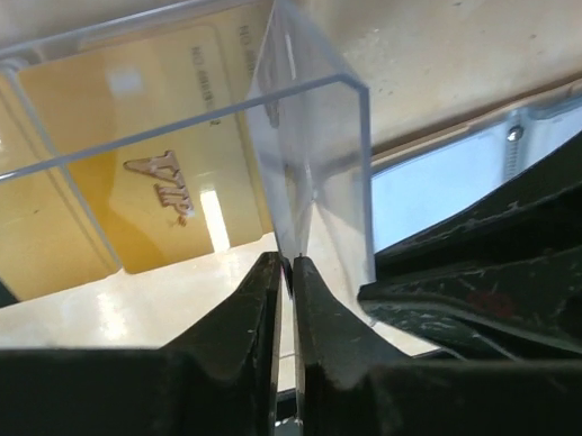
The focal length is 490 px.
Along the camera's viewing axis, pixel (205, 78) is 14.0 cm out.
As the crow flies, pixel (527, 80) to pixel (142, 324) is 19.4 cm.
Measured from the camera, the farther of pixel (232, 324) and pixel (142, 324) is pixel (142, 324).
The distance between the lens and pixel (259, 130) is 15.4 cm.
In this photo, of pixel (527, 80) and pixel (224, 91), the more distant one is pixel (527, 80).
